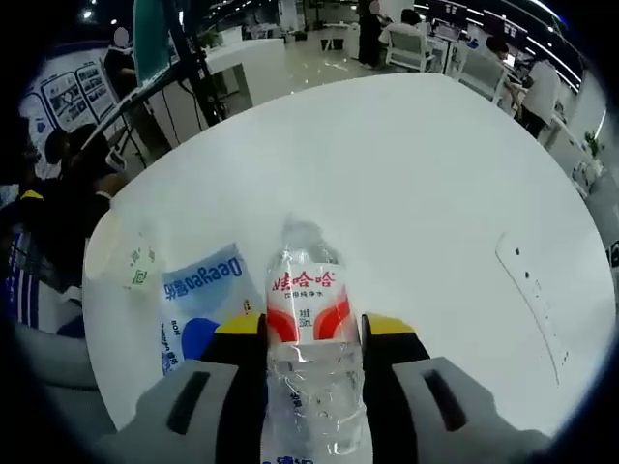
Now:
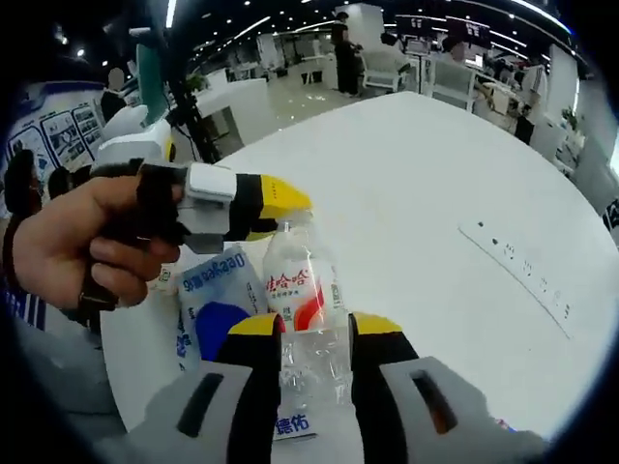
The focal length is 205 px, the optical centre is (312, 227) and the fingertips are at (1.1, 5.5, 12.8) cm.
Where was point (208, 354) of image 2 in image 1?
[194, 354]
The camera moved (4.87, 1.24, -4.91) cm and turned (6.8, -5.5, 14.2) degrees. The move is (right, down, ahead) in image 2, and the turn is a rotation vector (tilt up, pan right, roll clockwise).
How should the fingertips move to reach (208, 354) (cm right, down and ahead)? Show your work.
Match in image 1: (194, 354)
Lens distortion: too large to triangulate
Depth by eye ≈ 16.1 cm
Right of the camera ≈ -10.8 cm
Down from the camera ≈ 13.1 cm
Offset = (right, down, depth) - fingertips = (-10.8, 13.1, 16.1) - (1.1, 5.5, 12.8) = (-11.9, 7.6, 3.3) cm
Is that point where the fingertips would close? no
